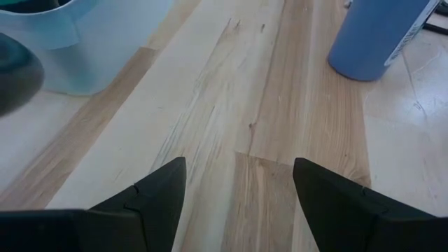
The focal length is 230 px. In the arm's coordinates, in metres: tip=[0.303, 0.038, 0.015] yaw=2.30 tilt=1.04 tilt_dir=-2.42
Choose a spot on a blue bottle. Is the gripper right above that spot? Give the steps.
Blue bottle: at (383, 22)
Where the gripper would land: (242, 191)
Gap right in the picture: about 0.093 m
Gap up in the picture: about 0.094 m
Picture right, in the arm's axes = (cos(yaw), sin(yaw)) = (cos(2.30), sin(2.30)) = (-0.666, 0.746)
Picture up, in the arm's axes = (-sin(yaw), cos(yaw)) = (-0.746, -0.666)
Move = gap right * picture right + gap up * picture up = 0.093 * (-0.666, 0.746) + 0.094 * (-0.746, -0.666) = (-0.132, 0.007) m
Target = tip + move = (0.303, 0.038) + (-0.132, 0.007) = (0.171, 0.045) m
Length of the move = sqrt((-0.132)^2 + 0.007^2) = 0.132 m
Lined up (within 0.02 m)? 0.132 >= 0.02, so no
